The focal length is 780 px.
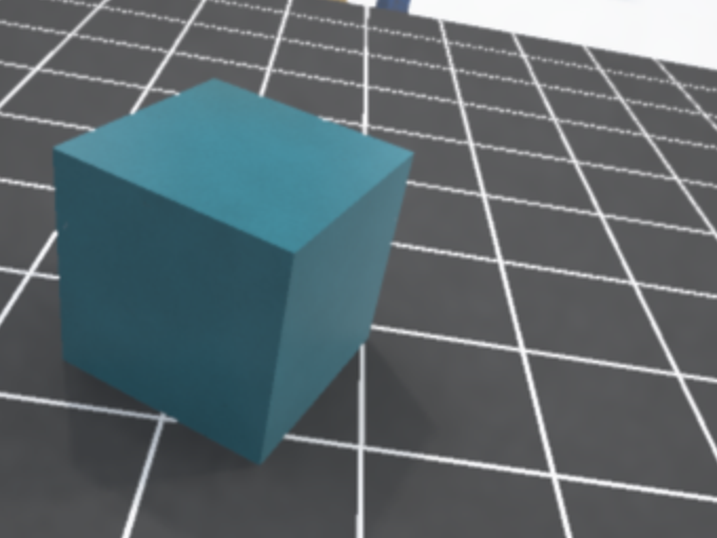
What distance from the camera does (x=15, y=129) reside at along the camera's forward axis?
22.6 centimetres

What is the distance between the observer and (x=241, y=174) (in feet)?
0.429

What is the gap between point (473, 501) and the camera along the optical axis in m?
0.142

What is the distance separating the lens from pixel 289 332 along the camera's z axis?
0.412 feet

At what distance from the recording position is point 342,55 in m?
0.330
